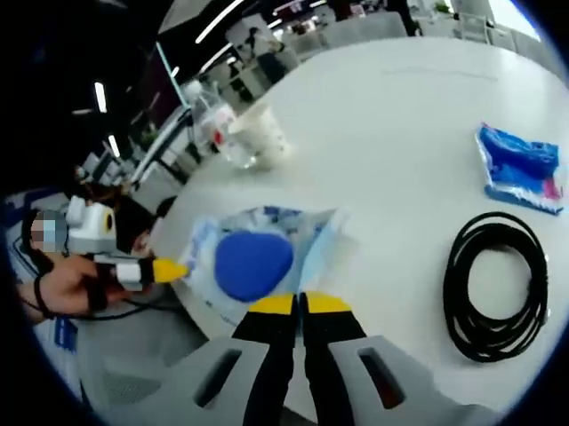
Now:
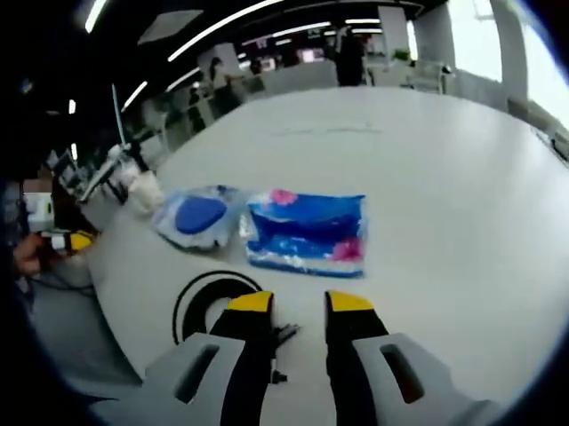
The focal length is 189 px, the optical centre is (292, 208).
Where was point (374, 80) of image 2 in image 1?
[422, 31]
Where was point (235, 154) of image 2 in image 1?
[357, 88]
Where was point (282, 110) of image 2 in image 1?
[370, 53]
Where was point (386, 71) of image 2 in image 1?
[432, 23]
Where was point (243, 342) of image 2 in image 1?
on the gripper
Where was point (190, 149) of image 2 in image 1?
[273, 98]
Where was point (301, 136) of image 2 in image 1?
[427, 72]
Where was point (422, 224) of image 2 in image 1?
out of view
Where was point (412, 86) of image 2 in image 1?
[458, 39]
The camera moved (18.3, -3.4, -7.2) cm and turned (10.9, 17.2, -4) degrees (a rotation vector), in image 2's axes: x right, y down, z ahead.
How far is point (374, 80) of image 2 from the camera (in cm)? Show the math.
Match in image 1: (422, 31)
Lens distortion: too large to triangulate
Depth by eye ~ 215.6 cm
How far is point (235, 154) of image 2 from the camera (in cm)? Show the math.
Match in image 1: (357, 88)
Lens distortion: too large to triangulate
Depth by eye ~ 44.0 cm
